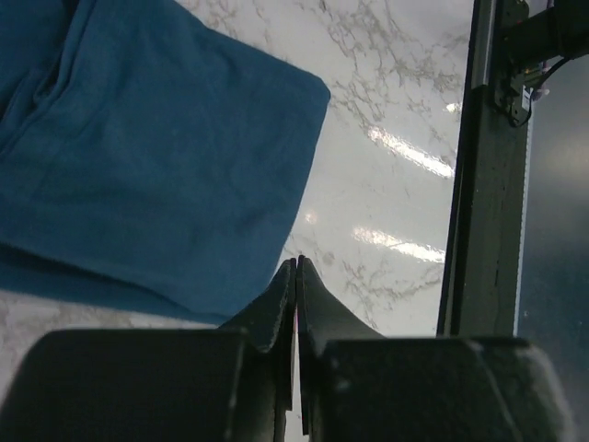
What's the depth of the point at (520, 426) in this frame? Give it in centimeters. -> approximately 2.9 centimeters
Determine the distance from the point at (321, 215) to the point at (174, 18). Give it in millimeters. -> approximately 193 millimeters
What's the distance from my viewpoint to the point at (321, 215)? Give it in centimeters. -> approximately 33.5 centimeters
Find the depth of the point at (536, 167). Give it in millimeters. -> approximately 548 millimeters
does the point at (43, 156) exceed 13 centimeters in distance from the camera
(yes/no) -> yes
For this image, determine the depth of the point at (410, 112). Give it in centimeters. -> approximately 41.1 centimeters
